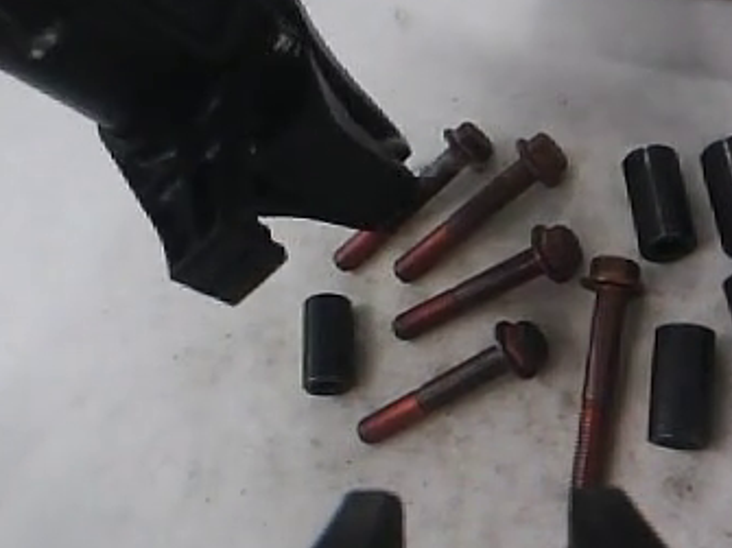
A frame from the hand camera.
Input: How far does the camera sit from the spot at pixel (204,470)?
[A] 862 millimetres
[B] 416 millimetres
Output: [B] 416 millimetres
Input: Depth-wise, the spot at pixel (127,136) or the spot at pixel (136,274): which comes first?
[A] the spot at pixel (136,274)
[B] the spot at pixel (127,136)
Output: [B] the spot at pixel (127,136)
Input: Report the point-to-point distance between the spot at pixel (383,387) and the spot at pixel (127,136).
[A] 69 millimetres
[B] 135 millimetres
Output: [B] 135 millimetres
